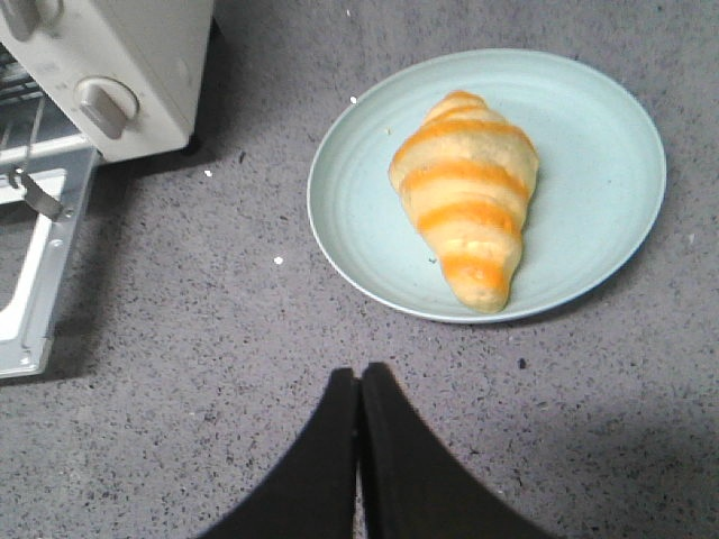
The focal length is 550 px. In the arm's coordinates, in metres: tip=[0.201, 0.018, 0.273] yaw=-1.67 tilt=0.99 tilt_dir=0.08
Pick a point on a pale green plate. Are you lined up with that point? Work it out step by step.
Pale green plate: pixel (602, 168)
Going straight down, the gripper lands at: (464, 527)
Gap right in the image ≈ 0.105 m
Gap up in the image ≈ 0.182 m
Image right, in the arm's axes = (cos(yaw), sin(yaw)) = (cos(-1.67), sin(-1.67)) = (-0.099, -0.995)
Image up, in the arm's axes = (-sin(yaw), cos(yaw)) = (0.995, -0.099)
Move = gap right × image right + gap up × image up = 0.105 × (-0.099, -0.995) + 0.182 × (0.995, -0.099) = (0.171, -0.122) m
Target = tip + move = (0.201, 0.018) + (0.171, -0.122) = (0.372, -0.104) m
Distance to move = √(0.171² + (-0.122)²) = 0.210 m
Lined up (within 0.02 m)? 0.210 ≥ 0.02, so no
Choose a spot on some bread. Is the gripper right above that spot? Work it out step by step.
Bread: pixel (463, 174)
Going straight down, the gripper lands at: (464, 527)
Gap right in the image ≈ 0.027 m
Gap up in the image ≈ 0.160 m
Image right, in the arm's axes = (cos(yaw), sin(yaw)) = (cos(-1.67), sin(-1.67)) = (-0.099, -0.995)
Image up, in the arm's axes = (-sin(yaw), cos(yaw)) = (0.995, -0.099)
Move = gap right × image right + gap up × image up = 0.027 × (-0.099, -0.995) + 0.160 × (0.995, -0.099) = (0.157, -0.043) m
Target = tip + move = (0.201, 0.018) + (0.157, -0.043) = (0.358, -0.025) m
Distance to move = √(0.157² + (-0.043)²) = 0.163 m
Lined up (within 0.02 m)? 0.163 ≥ 0.02, so no
